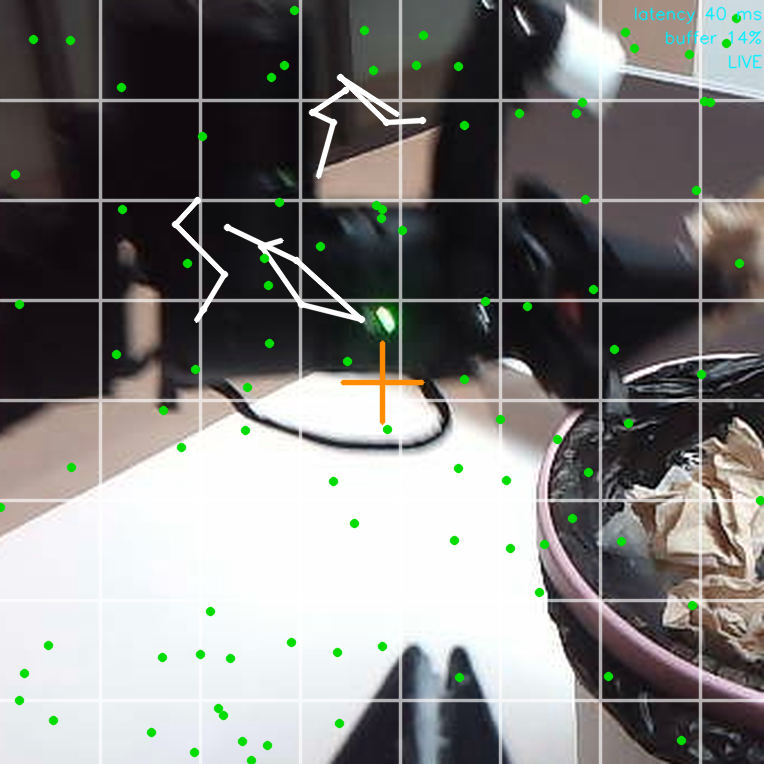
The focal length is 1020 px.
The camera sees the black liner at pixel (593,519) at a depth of 50.1 centimeters.
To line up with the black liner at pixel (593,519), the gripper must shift right.
